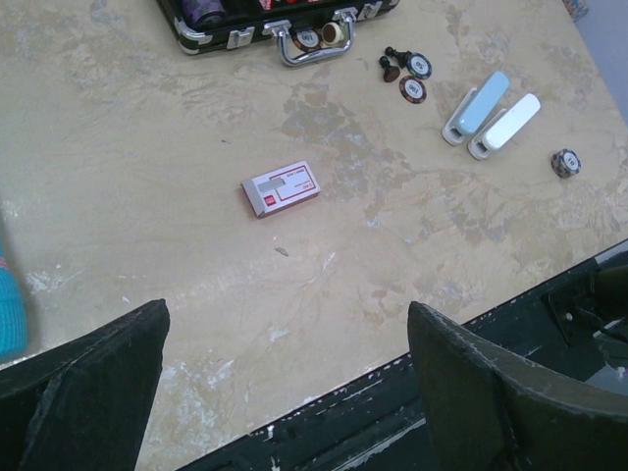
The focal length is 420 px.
Which is farther away in this picture, the spot at pixel [144, 47] or the spot at pixel [468, 219]? Answer in a sentence.
=> I think the spot at pixel [468, 219].
The spot at pixel [406, 111] vs the spot at pixel [209, 259], which is nearer the lens? Answer in a sentence.
=> The spot at pixel [209, 259] is closer.
Tell me how far it is between the spot at pixel [406, 111] and the spot at pixel [573, 226]. Measure in meters. Tell me briefly.
=> 0.292 m or so.
Which is further off, the spot at pixel [573, 226] or the spot at pixel [373, 104]? Answer in a sentence.
=> The spot at pixel [573, 226] is the farther one.
Please compute the straight-line distance between the spot at pixel [209, 259] and the spot at pixel [144, 47]. Measure in meters. Tell me briefly.
=> Approximately 0.225 m.
Find the distance between the spot at pixel [507, 166] and the camera. Measure in meters. Answer in a sentence.
=> The spot at pixel [507, 166] sits about 0.572 m away.
